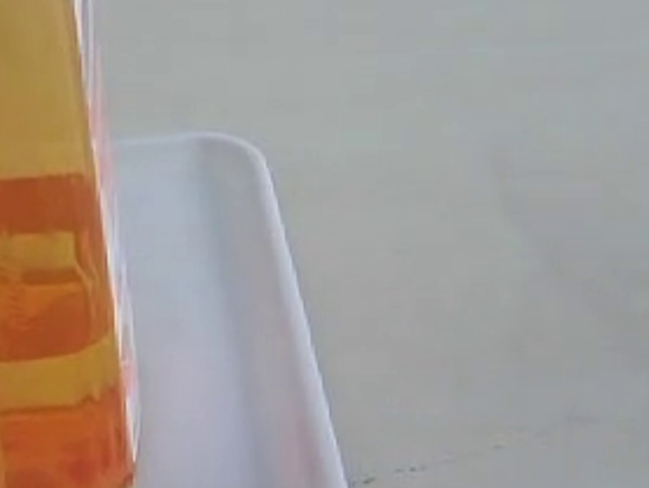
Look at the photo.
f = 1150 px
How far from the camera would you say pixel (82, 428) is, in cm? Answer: 31.0cm.
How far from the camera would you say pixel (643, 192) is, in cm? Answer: 47.5cm.
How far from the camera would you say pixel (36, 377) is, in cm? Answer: 29.7cm.
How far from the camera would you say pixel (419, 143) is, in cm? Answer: 51.0cm.
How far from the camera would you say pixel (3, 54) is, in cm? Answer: 24.6cm.
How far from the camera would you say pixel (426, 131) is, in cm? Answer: 51.8cm.
